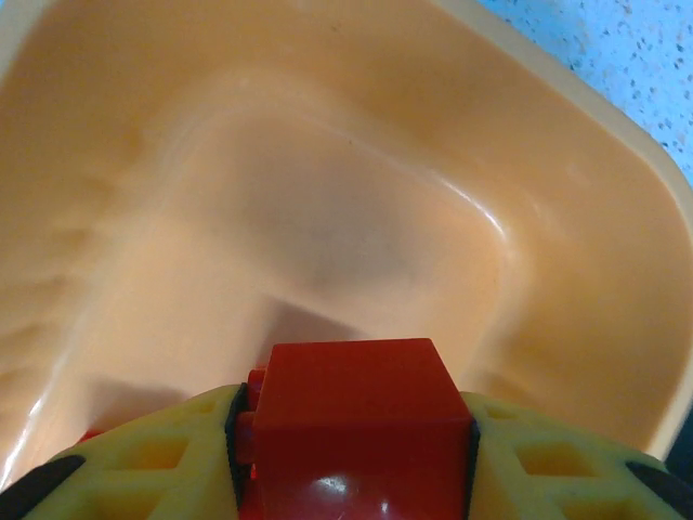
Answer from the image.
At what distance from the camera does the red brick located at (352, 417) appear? 7.6cm
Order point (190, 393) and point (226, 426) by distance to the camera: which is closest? Point (226, 426)
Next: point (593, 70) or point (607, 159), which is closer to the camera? Point (607, 159)
